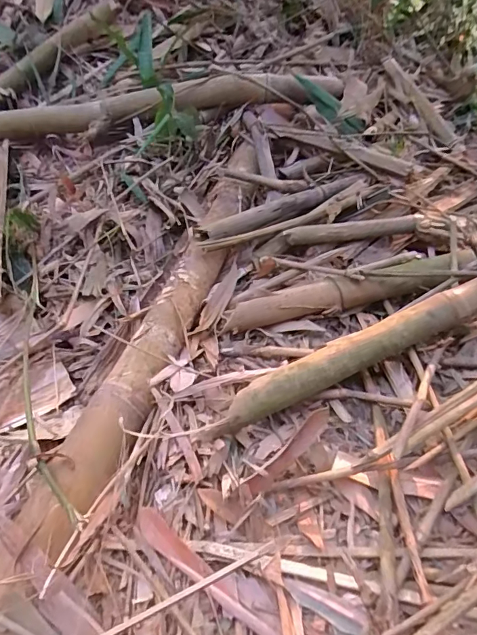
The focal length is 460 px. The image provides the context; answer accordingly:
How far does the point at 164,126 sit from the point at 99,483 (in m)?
0.719

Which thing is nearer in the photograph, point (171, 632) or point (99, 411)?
point (171, 632)

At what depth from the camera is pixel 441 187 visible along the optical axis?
971 millimetres

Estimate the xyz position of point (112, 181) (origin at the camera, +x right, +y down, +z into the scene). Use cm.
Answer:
(-24.5, -26.5, 89.3)

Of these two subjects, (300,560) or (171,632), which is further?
(300,560)

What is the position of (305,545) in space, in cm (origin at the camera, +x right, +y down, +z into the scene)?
(6.9, 23.2, 46.5)

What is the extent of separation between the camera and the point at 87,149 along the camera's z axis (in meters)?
1.035

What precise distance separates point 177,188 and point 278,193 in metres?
0.193

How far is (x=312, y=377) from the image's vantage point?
0.559 m

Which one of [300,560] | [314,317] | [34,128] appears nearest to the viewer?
[300,560]

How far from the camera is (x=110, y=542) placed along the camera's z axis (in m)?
0.453

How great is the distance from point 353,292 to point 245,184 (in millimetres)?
334

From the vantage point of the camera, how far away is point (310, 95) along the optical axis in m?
1.122

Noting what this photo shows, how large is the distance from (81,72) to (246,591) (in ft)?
4.046

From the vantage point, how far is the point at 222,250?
0.782m

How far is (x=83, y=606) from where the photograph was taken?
0.402 m

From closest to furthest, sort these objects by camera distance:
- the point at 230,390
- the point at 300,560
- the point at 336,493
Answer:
the point at 300,560 → the point at 336,493 → the point at 230,390

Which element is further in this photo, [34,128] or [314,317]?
[34,128]

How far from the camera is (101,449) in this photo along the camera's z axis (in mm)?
506

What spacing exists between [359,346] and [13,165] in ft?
2.772

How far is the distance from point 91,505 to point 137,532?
0.174 feet

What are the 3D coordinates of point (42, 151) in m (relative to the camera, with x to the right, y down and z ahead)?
(-0.453, -0.384, 1.057)

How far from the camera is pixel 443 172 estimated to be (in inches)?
39.99
